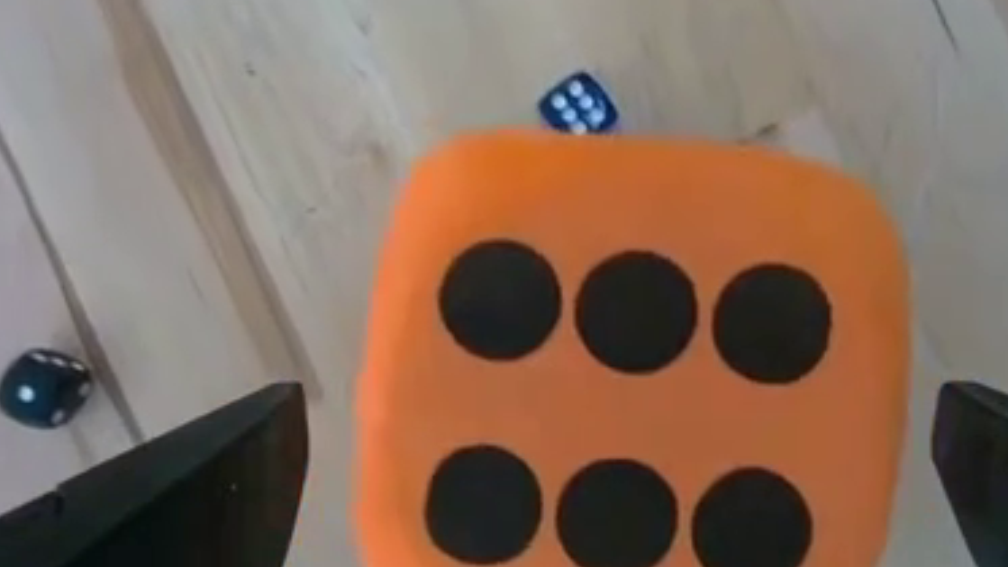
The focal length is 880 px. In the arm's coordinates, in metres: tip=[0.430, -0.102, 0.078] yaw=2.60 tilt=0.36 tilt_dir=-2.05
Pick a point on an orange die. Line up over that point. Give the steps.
Orange die: pixel (628, 403)
Spot straight below the gripper: (623, 401)
Error right in the image ~ 0.000 m
Error up in the image ~ 0.000 m
Image right, in the arm's axes = (cos(yaw), sin(yaw)) = (cos(2.60), sin(2.60)) = (-0.857, 0.516)
Image up, in the arm's axes = (-sin(yaw), cos(yaw)) = (-0.516, -0.857)
Move = error right * image right + error up * image up = 0.000 * (-0.857, 0.516) + 0.000 * (-0.516, -0.857) = (0.000, 0.000) m
Target = tip + move = (0.430, -0.102) + (0.000, 0.000) = (0.430, -0.102) m
Distance to move = sqrt(0.000**2 + 0.000**2) = 0.000 m
Lined up to begin with (within 0.02 m)? 0.000 < 0.02, so yes
